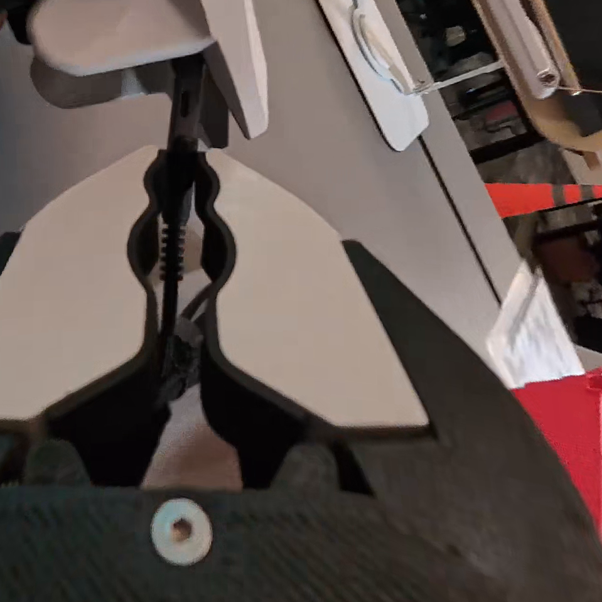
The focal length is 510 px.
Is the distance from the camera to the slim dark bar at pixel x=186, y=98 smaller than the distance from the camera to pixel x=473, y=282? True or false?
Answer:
true
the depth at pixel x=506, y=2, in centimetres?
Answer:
39.7 centimetres
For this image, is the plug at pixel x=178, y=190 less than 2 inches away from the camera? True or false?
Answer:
false
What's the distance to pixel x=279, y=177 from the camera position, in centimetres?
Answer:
34.0 centimetres
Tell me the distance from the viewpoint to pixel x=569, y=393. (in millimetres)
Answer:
426 millimetres
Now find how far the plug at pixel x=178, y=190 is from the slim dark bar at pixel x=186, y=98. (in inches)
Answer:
1.0 inches
